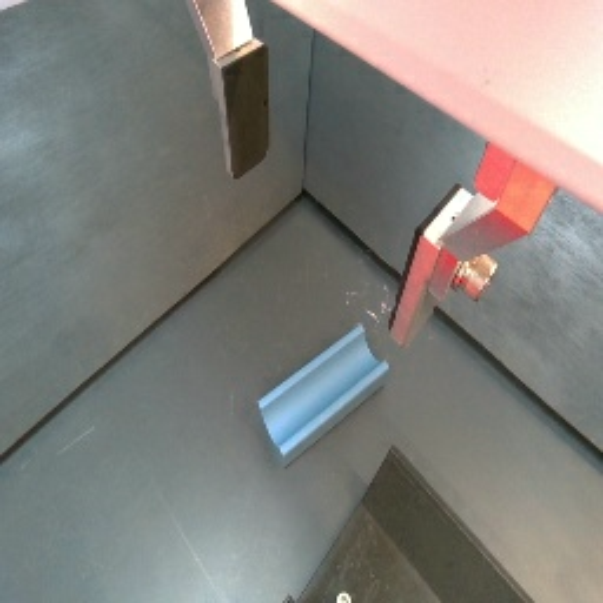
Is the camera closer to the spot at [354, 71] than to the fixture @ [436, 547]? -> No
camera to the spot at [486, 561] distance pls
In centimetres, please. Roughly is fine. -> 22
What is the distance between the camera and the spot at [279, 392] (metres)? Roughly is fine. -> 0.28
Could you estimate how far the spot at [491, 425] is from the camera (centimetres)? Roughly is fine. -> 29
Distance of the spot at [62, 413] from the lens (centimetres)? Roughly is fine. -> 30
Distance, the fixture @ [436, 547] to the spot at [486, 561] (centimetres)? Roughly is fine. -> 3
